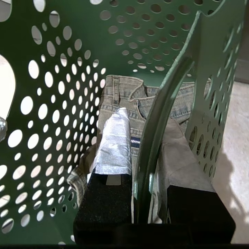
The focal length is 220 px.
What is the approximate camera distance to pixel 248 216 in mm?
648

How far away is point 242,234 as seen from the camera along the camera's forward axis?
637 mm

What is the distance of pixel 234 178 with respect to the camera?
2.247 feet

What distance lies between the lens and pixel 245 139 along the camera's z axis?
0.703 metres

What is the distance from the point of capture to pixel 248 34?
0.417m
